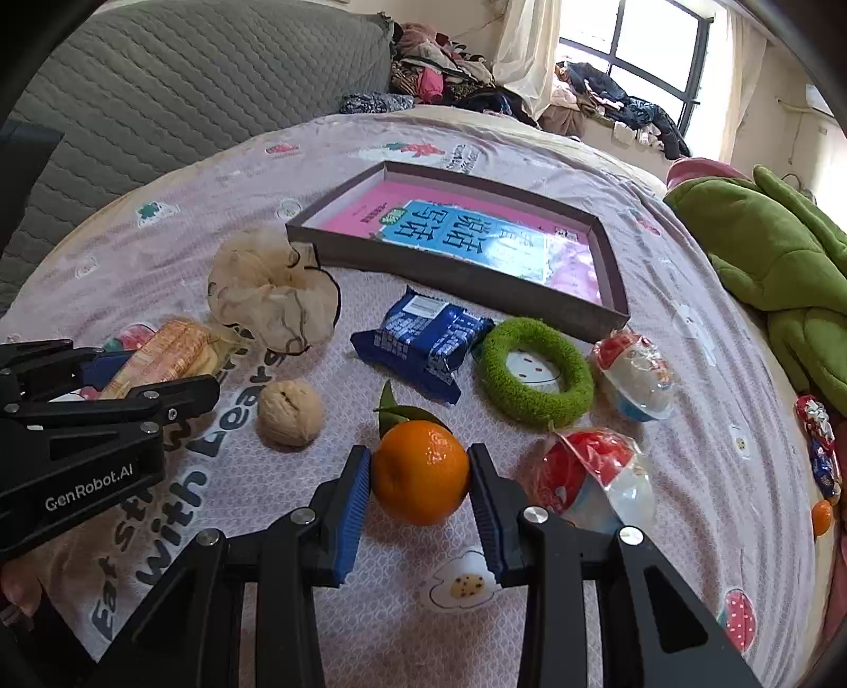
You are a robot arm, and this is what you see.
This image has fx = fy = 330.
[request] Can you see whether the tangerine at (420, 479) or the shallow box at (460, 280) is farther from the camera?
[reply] The shallow box.
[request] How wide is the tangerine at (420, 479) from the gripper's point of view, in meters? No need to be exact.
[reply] 0.04 meters.
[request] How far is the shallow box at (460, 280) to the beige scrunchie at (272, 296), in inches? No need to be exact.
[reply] 5 inches.
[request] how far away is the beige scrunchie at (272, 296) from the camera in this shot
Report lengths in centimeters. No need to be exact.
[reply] 17 centimeters.
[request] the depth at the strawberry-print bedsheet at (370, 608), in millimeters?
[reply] 104 millimeters.
